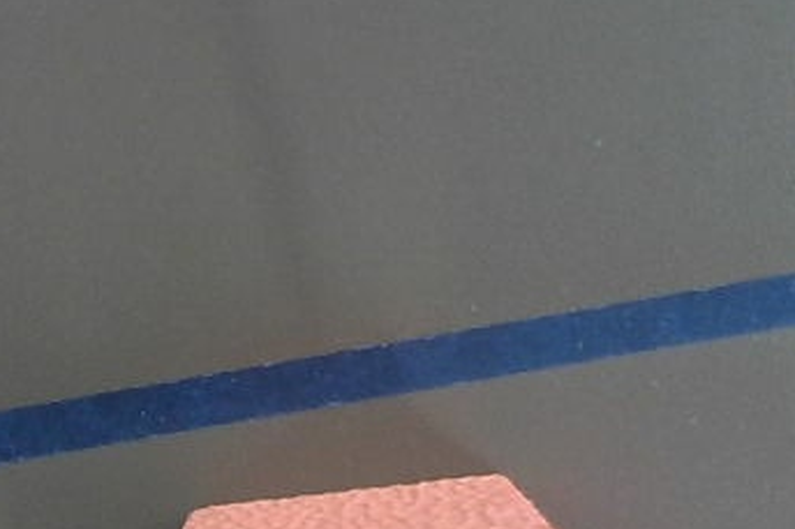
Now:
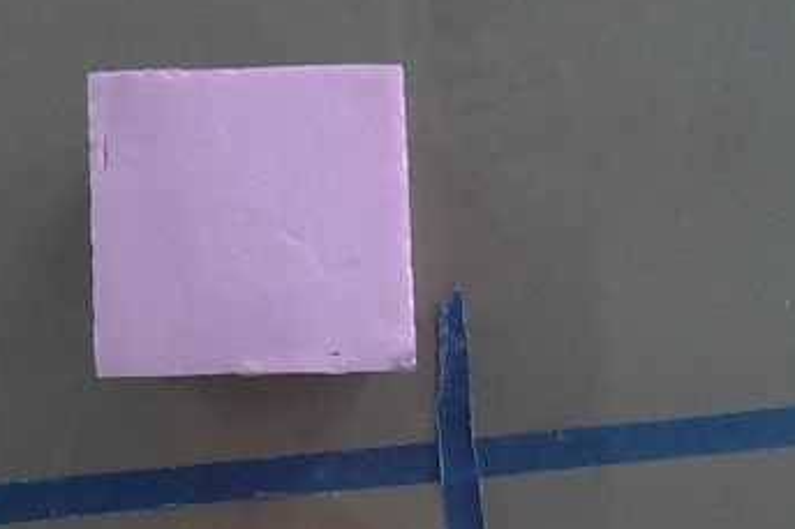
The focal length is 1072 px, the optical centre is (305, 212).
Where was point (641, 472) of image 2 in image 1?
out of view
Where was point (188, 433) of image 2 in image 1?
out of view
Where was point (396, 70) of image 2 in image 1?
out of view
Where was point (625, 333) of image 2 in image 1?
out of view
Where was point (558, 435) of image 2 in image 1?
out of view
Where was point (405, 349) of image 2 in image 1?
out of view
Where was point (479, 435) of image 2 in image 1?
out of view
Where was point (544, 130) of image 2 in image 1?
out of view
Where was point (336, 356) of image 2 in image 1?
out of view
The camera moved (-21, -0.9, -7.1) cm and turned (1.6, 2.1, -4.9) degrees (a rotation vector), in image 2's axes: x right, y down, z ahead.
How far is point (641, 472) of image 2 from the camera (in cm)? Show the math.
Match in image 1: out of view, so can't triangulate
Estimated depth ≈ 26.7 cm
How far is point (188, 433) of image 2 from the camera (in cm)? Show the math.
Match in image 1: out of view, so can't triangulate
Estimated depth ≈ 26.4 cm
